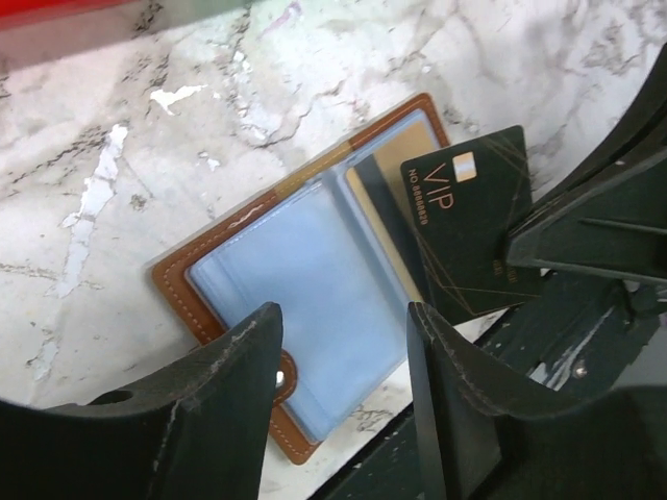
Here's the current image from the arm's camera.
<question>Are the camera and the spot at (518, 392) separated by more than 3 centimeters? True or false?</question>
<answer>true</answer>
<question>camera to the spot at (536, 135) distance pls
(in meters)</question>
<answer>The depth is 0.284 meters.</answer>
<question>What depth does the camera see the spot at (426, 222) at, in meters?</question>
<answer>About 0.191 meters from the camera.</answer>
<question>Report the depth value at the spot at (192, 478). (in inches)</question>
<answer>It's about 2.8 inches away.</answer>
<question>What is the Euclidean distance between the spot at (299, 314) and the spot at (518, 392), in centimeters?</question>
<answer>Best guess: 11.9 centimeters.</answer>
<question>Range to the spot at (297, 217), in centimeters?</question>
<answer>Roughly 18.2 centimeters.</answer>
